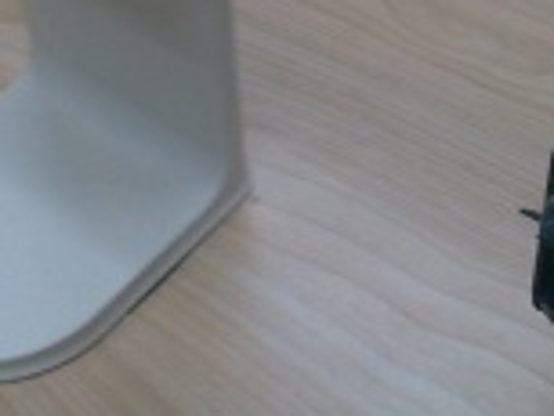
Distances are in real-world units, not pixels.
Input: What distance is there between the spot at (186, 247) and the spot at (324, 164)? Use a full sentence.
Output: The vector from the spot at (186, 247) to the spot at (324, 164) has a length of 63 millimetres.
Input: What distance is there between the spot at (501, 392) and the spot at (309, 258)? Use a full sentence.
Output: The vector from the spot at (501, 392) to the spot at (309, 258) has a length of 70 millimetres.
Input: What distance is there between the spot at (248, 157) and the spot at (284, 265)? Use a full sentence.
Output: The vector from the spot at (248, 157) to the spot at (284, 265) has a length of 48 millimetres.
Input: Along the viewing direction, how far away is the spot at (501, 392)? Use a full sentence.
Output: The range from the camera to the spot at (501, 392) is 244 millimetres.
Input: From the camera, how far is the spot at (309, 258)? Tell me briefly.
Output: The spot at (309, 258) sits 270 millimetres from the camera.
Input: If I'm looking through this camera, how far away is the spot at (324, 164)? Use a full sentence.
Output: The spot at (324, 164) lies at roughly 293 millimetres from the camera.
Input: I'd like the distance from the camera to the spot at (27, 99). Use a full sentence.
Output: The z-distance from the camera to the spot at (27, 99) is 295 millimetres.
